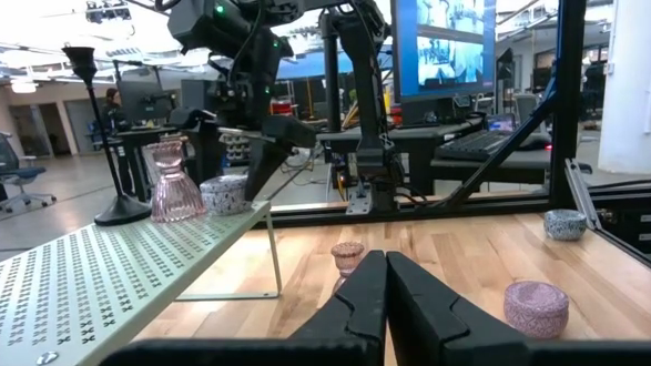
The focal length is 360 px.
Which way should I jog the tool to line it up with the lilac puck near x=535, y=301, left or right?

Right.

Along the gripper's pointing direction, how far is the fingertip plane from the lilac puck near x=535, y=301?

0.224 m.

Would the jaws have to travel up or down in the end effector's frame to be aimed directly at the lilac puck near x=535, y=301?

Down.

